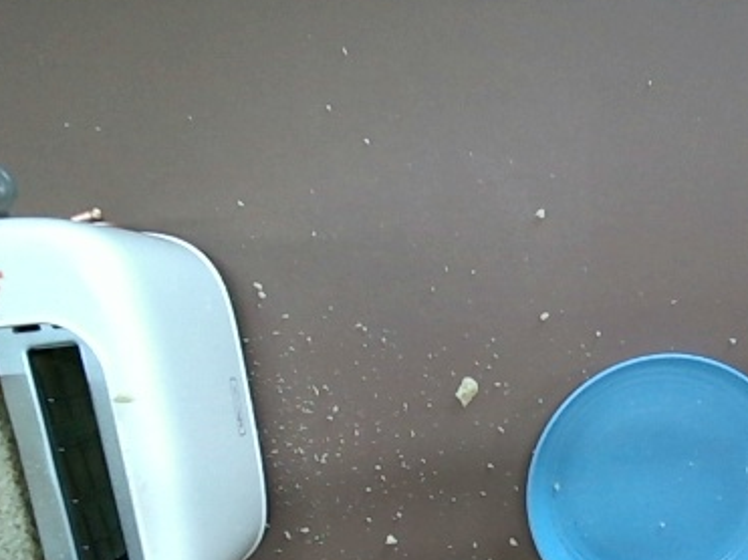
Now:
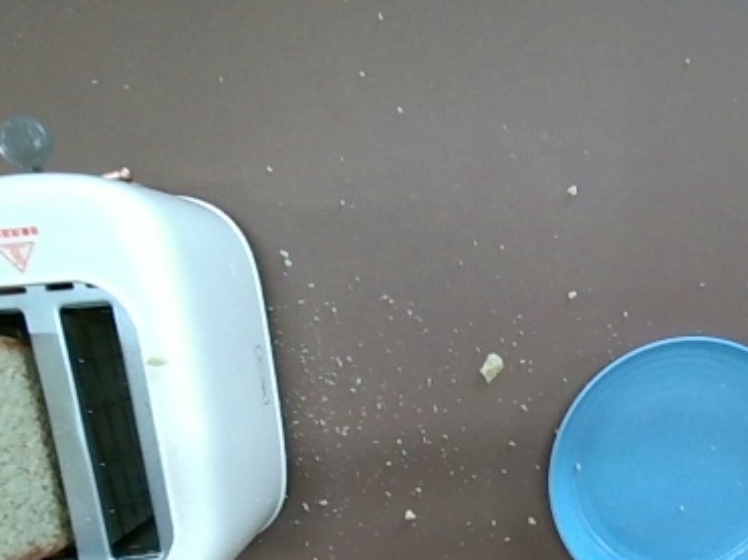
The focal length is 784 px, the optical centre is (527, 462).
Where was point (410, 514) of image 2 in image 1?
[391, 539]
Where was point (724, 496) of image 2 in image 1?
[705, 511]
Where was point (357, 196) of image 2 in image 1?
[328, 227]
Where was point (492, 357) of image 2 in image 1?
[468, 381]
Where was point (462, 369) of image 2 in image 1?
[438, 394]
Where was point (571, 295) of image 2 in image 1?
[543, 316]
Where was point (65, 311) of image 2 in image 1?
[33, 352]
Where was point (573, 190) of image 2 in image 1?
[541, 213]
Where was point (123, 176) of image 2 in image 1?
[94, 216]
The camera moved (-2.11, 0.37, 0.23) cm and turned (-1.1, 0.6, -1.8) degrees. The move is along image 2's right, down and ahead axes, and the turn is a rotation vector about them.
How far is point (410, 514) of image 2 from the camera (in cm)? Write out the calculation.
Match in image 1: (391, 539)
Lens distortion: small
Corrected for the turn = (391, 539) rotated by (1.1, -0.6, 1.8) degrees = (381, 520)
Shift in x = 381 - 410 = -29 px
Pixels from centre = 381 - 527 = -146 px
Depth = (focal length · move right - pixels from centre · move ahead) / shift = (784 · (-2.11) - (-146) · 0.23) / (-29) = (-1654.24 - (-33.58)) / (-29) = -1620.66 / (-29) = 55.9 cm
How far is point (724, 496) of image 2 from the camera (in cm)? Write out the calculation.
Match in image 1: (705, 511)
Lens distortion: small
Corrected for the turn = (705, 511) rotated by (1.1, -0.6, 1.8) degrees = (695, 501)
Shift in x = 695 - 724 = -29 px
Pixels from centre = 695 - 527 = 168 px
Depth = (focal length · move right - pixels from centre · move ahead) / shift = (784 · (-2.11) - 168 · 0.23) / (-29) = (-1654.24 - 38.64) / (-29) = -1692.88 / (-29) = 58.4 cm
